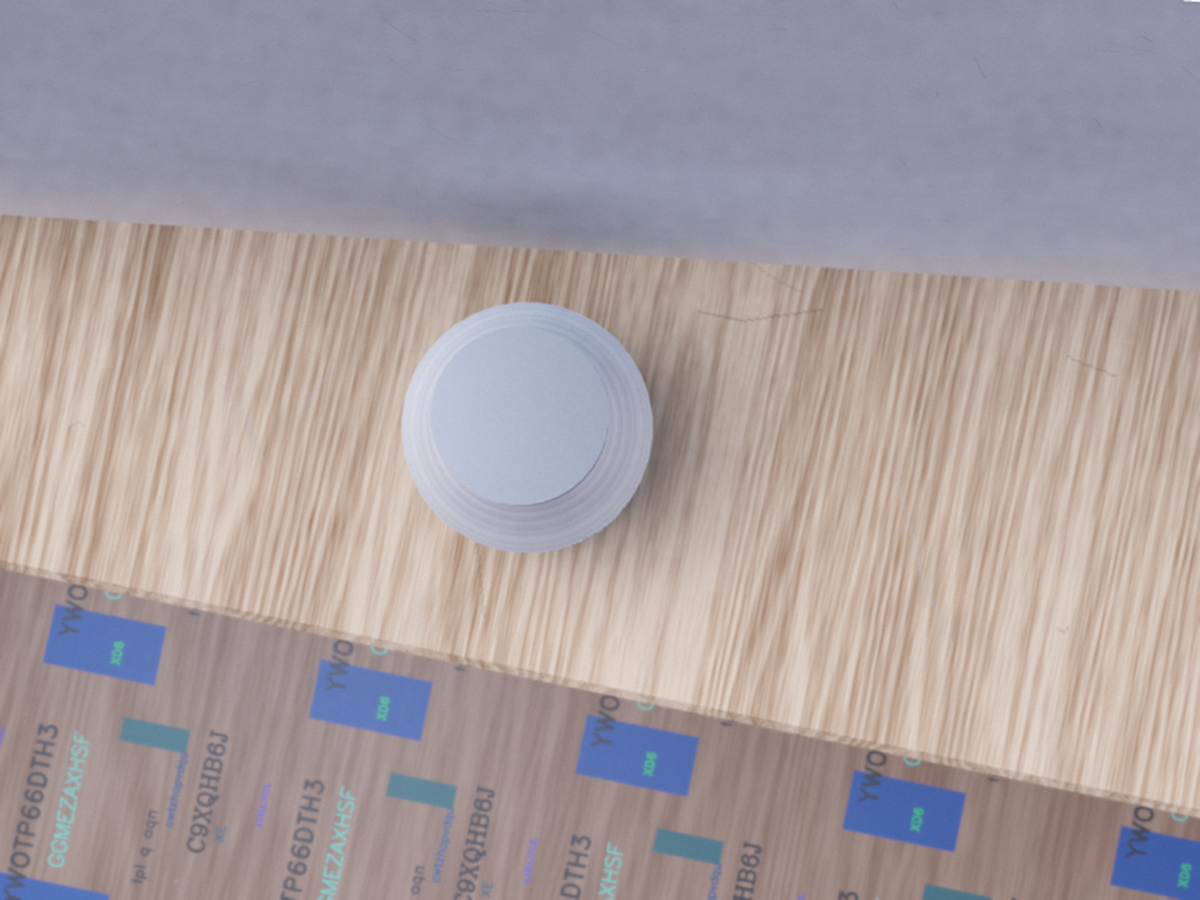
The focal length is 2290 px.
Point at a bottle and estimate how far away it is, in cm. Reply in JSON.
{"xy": [527, 427], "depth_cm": 38.6}
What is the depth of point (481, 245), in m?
0.517
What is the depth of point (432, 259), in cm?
51.7
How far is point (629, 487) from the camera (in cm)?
42.2
